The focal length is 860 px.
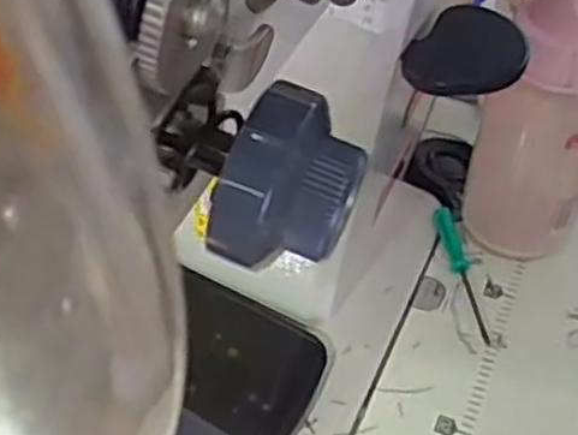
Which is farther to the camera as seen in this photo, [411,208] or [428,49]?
[411,208]

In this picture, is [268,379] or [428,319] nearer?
[268,379]

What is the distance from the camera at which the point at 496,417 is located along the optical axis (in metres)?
0.48

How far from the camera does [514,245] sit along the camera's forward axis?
561 millimetres

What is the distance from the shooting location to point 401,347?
51.1cm

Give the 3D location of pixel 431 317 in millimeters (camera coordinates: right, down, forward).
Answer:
(85, 60, 527)

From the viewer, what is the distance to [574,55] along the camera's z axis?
0.43m

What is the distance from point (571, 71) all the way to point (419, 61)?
0.12 m

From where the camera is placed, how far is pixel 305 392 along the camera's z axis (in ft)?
1.54

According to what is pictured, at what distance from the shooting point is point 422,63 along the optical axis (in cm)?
36.0

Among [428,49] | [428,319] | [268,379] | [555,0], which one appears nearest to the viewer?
[428,49]

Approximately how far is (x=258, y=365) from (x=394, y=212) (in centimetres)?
15.6

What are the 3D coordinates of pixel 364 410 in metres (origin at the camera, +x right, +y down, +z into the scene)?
(0.041, 0.106, 0.485)

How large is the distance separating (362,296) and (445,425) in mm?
93

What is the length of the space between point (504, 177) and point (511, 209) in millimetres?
25

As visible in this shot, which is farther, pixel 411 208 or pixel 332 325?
pixel 411 208

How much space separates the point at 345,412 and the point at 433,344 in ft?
0.23

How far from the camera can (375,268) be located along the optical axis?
0.55 m

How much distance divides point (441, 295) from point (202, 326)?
0.15 meters

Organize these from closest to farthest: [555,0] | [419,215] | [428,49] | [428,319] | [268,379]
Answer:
[428,49] → [555,0] → [268,379] → [428,319] → [419,215]

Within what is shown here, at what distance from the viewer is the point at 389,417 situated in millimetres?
483

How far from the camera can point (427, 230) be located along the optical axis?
0.57m

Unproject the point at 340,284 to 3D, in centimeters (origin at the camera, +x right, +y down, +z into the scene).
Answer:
(3.1, 4.0, 53.0)
